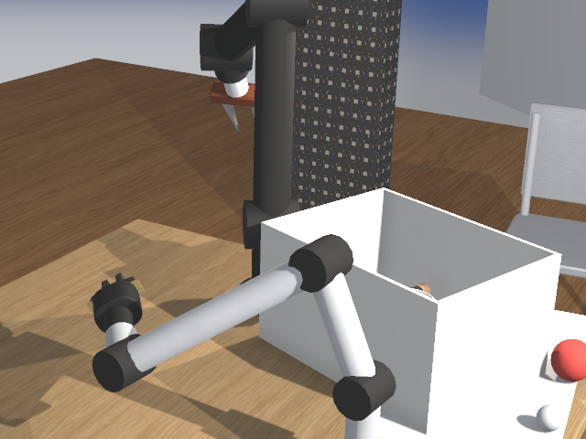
> I want to know how far pixel [354, 128] is from the camera. I need it in feet.
13.4 ft
> What distance is pixel [159, 272] from the camera at in feet?
6.7 ft
> What's the z-distance of the ball at [569, 359] from the camera in feet?
5.4 ft
> Please report the distance between the lens and pixel [314, 140]. I need it in feet.
13.8 ft
> What's the z-distance of pixel [514, 273] from the camera in feet?
5.1 ft
> Guess how far pixel [554, 299] is from the lens. I need it in feet.
5.5 ft
> Let me know the depth of pixel [438, 365]. I need it in feet.
4.9 ft
> the depth at pixel [287, 371] in feet?
5.6 ft
